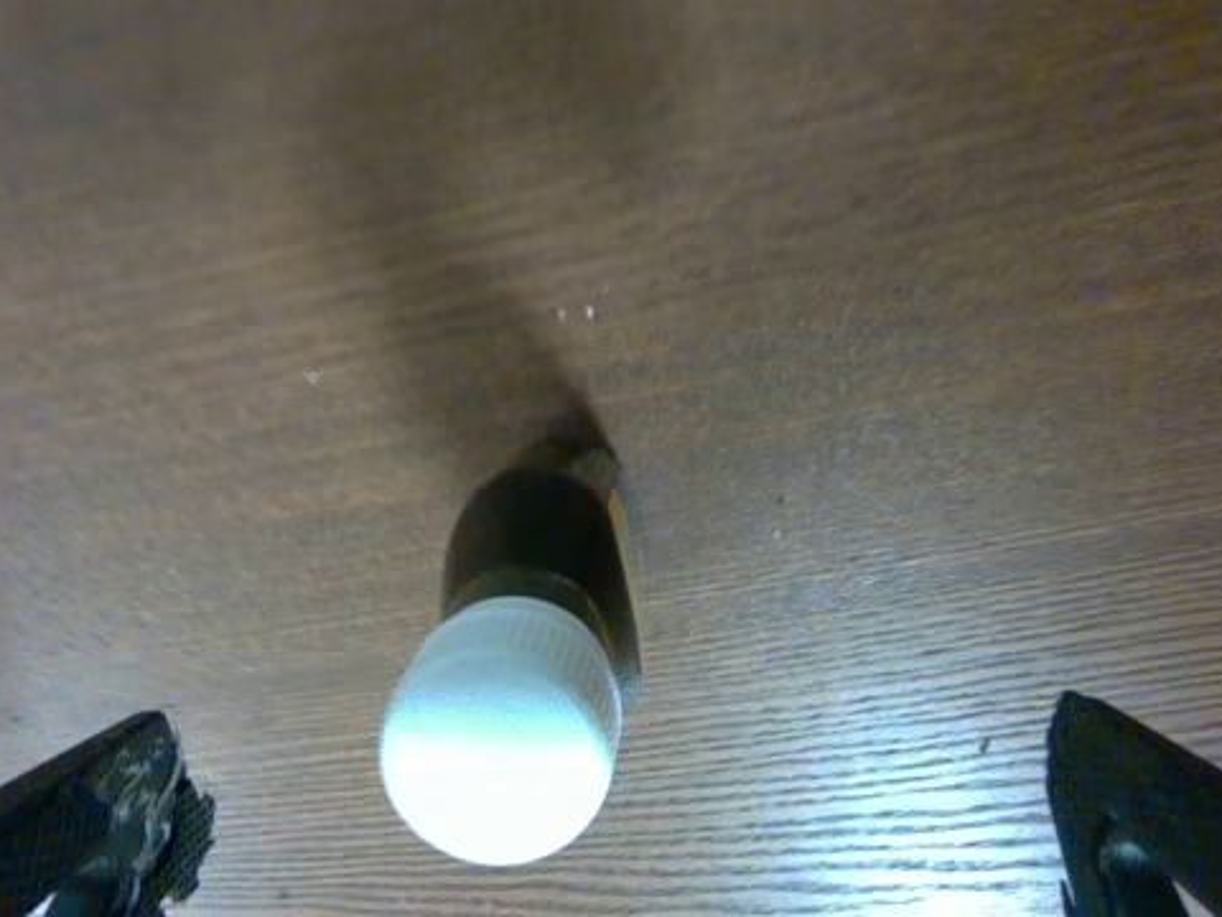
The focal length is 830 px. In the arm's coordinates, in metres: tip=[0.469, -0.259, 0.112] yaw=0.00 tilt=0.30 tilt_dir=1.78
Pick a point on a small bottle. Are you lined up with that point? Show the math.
Small bottle: pixel (500, 734)
Where the gripper would land: (581, 743)
Offset right in the image ~ -0.010 m
Offset up in the image ~ 0.001 m
Image right, in the arm's axes = (cos(yaw), sin(yaw)) = (cos(0.00), sin(0.00)) = (1.000, 0.000)
Image up, in the arm's axes = (-sin(yaw), cos(yaw)) = (0.000, 1.000)
Move = offset right * image right + offset up * image up = -0.010 * (1.000, 0.000) + 0.001 * (0.000, 1.000) = (-0.010, 0.001) m
New position = tip + move = (0.469, -0.259) + (-0.010, 0.001) = (0.459, -0.258) m
Length of the move = sqrt((-0.010)**2 + 0.001**2) = 0.010 m
Lined up (within 0.02 m)? 0.010 < 0.02, so yes
